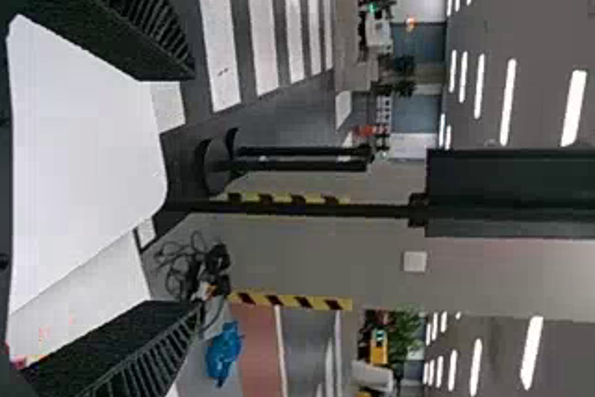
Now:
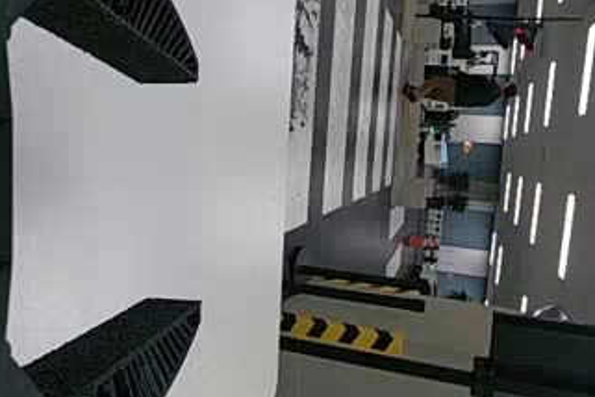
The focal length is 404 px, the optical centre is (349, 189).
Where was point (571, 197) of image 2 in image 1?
[512, 63]
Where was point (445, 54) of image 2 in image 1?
out of view
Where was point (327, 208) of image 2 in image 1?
[262, 89]
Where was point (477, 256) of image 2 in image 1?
[427, 140]
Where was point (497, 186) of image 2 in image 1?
[443, 66]
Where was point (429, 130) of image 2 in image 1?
[368, 9]
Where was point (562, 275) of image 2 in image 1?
[504, 142]
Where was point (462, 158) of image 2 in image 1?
[406, 40]
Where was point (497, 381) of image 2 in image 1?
[432, 208]
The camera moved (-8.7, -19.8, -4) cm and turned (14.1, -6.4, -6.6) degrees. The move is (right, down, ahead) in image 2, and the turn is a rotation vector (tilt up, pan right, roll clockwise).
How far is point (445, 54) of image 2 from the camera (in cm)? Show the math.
In image 1: out of view, so can't triangulate
Depth by eye ≈ 874.4 cm
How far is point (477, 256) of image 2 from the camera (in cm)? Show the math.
In image 1: (427, 140)
Lens distortion: small
Corrected for the turn = (427, 140) rotated by (-14.1, 6.4, 6.6) degrees = (475, 252)
Shift in y = 252 − 256 = -4 px, too small to triangulate
Depth by eye ≈ 1114.9 cm
